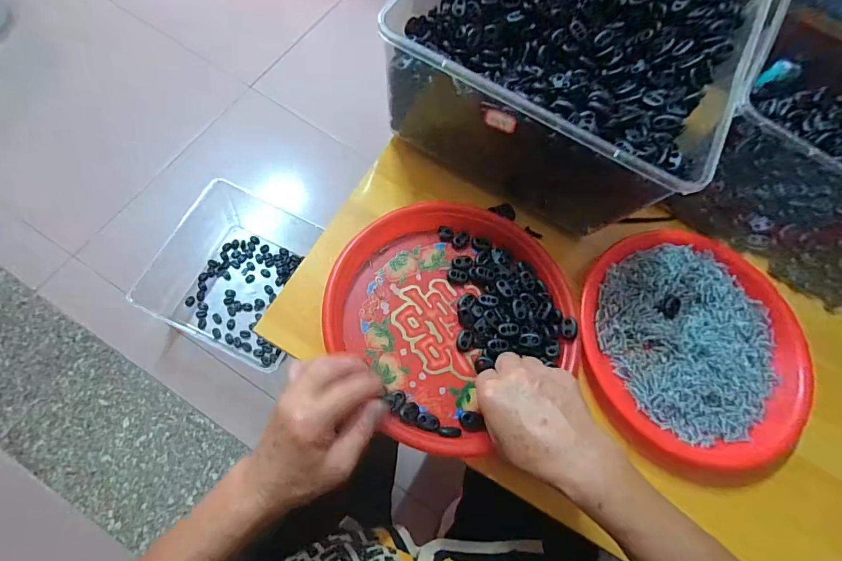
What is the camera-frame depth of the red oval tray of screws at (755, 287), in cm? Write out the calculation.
Opposite edges: (695, 233), (695, 481)
Physical span across the line of sight ≈ 24.3 cm
Span in pixels = 481 - 233 = 248 px
Focal length ≈ 420 px
Depth = focal length * physical span / span in pixels = 420 * 24.3 / 248 = 41.2 cm
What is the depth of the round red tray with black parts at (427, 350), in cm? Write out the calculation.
Opposite edges: (321, 329), (577, 329)
Physical span across the line of sight ≈ 24.8 cm
Span in pixels = 577 - 321 = 256 px
Depth = focal length * physical span / span in pixels = 420 * 24.8 / 256 = 40.7 cm
